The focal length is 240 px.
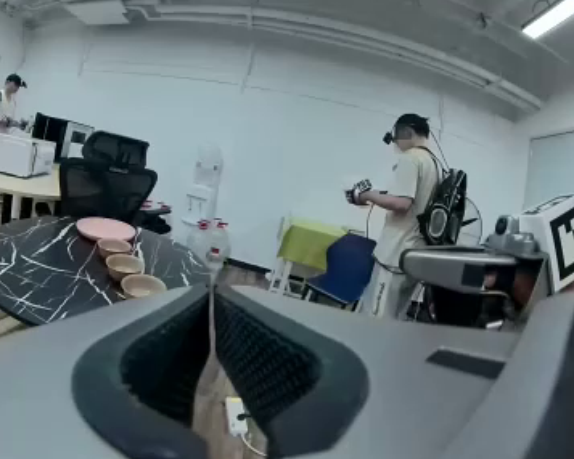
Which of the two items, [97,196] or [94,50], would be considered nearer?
[97,196]

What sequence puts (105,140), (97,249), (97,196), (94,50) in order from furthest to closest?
(94,50) → (97,196) → (105,140) → (97,249)

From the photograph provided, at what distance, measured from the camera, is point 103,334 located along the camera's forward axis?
0.06m

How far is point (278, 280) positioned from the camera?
8.409 ft

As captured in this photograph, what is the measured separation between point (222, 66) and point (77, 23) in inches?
110.06

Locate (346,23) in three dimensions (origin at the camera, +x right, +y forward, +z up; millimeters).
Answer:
(748, 1961, 1969)

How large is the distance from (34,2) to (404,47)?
5301 mm

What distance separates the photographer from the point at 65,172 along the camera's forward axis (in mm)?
745

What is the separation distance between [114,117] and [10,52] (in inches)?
114.81

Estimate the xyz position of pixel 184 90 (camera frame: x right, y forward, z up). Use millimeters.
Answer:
(-1177, 2419, 1677)

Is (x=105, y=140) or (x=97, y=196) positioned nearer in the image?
(x=105, y=140)

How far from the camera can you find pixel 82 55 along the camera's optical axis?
6.918ft

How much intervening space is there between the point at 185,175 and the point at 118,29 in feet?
8.30

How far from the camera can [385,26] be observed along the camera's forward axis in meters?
2.30

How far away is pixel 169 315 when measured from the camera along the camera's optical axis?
0.08 m

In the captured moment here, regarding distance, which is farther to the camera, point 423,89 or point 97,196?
point 423,89

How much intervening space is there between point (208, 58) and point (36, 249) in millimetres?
2895

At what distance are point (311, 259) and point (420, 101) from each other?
2386 millimetres

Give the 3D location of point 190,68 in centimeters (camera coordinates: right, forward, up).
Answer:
(-109.1, 237.4, 197.9)

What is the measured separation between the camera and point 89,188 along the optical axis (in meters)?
0.87

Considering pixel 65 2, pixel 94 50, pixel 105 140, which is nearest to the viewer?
pixel 105 140

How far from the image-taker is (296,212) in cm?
284.6

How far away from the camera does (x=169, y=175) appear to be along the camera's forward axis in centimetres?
259.2
